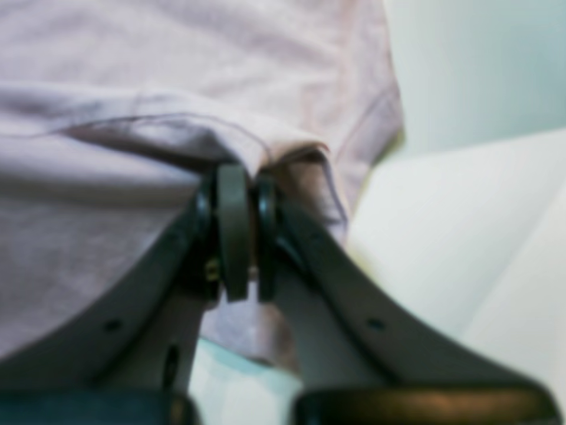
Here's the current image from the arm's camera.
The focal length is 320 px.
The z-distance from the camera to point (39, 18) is 6 inches.
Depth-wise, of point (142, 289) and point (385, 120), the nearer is point (142, 289).
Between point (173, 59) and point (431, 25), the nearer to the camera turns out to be point (173, 59).
